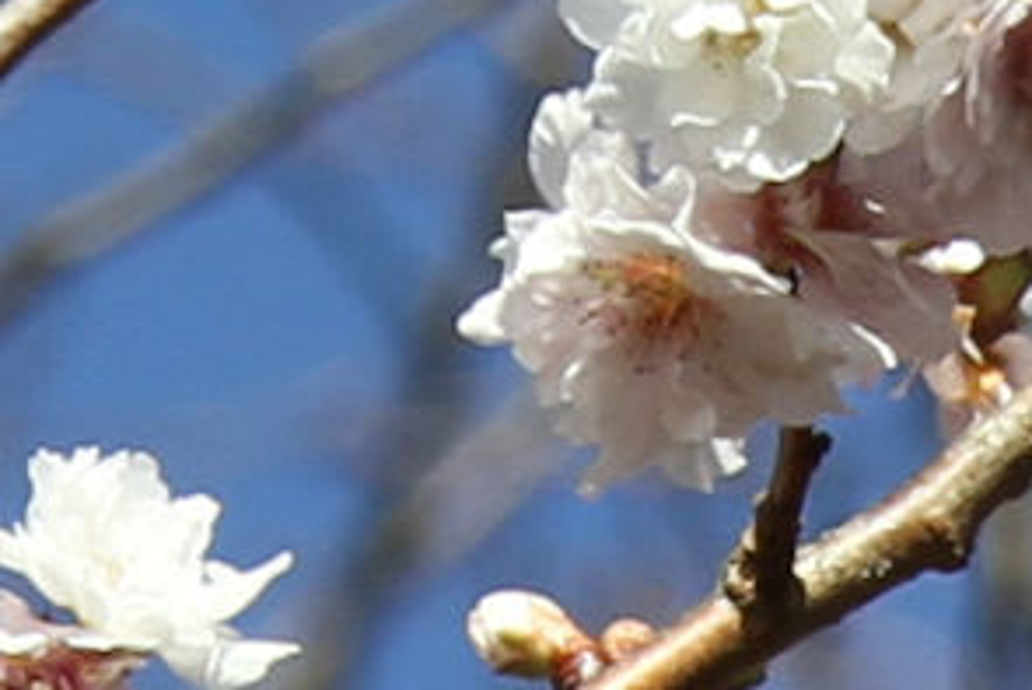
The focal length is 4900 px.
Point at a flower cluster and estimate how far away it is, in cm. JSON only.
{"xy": [855, 106], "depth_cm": 39.2}
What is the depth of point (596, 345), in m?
0.419
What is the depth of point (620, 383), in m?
0.419
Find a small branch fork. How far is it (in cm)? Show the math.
Location: (774, 530)
Edges: (750, 621), (806, 429)
Apparent size = √((806 − 750)² + (621 − 429)²) = 200 px
Real size ≈ 1.7 cm
Depth = focal length × real size ÷ apparent size = 4900 × 1.7 ÷ 200 = 41.6 cm
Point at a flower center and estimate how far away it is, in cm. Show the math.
Location: (652, 302)
Edges: (599, 260), (694, 337)
Apparent size = √((694 − 599)² + (337 − 260)²) = 122 px
Real size ≈ 1.0 cm
Depth = focal length × real size ÷ apparent size = 4900 × 1.0 ÷ 122 = 40.2 cm
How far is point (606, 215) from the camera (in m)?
0.406
